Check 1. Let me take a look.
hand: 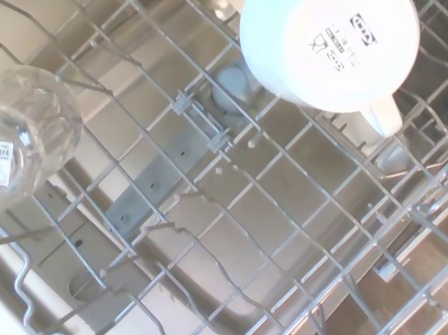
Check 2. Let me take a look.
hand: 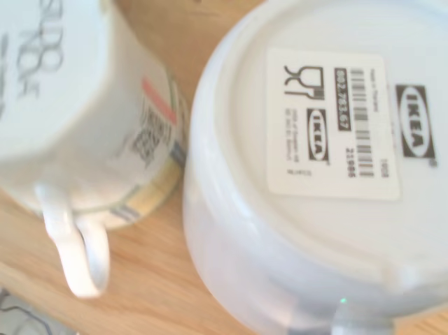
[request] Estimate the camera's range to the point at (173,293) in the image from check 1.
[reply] The camera is 75.1 centimetres from the point at (173,293) in the image from check 1.
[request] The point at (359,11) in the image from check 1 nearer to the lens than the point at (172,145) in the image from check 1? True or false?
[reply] true
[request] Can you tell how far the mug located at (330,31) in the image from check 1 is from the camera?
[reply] Roughly 36.5 centimetres.
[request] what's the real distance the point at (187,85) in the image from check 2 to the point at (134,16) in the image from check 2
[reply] The distance is about 4.5 centimetres.
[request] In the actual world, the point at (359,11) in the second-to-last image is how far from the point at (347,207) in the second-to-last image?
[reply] Around 46.9 centimetres.
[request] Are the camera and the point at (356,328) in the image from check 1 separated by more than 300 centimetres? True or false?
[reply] false
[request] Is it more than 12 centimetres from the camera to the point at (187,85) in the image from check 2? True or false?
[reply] true
